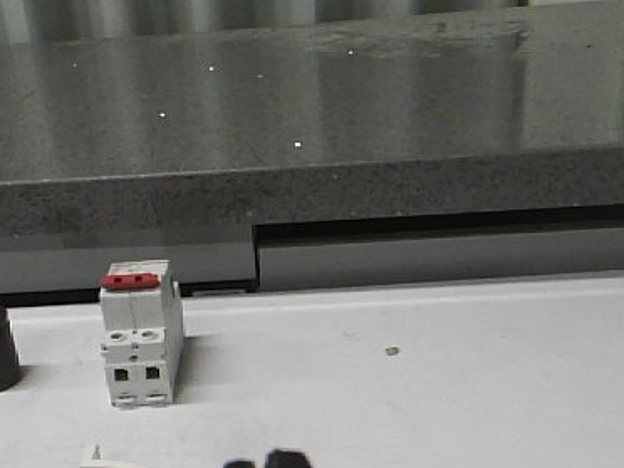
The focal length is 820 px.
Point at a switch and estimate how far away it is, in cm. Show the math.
Pixel: (138, 341)
Endpoints: (139, 260), (144, 404)
Size in pixels = √((144 − 139)² + (404 − 260)²) = 144 px
Real size ≈ 8.4 cm
Depth = focal length × real size / size in pixels = 820 × 8.4 / 144 = 47.8 cm
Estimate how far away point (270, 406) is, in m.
0.467
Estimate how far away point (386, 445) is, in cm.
42.8
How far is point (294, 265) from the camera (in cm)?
59.3
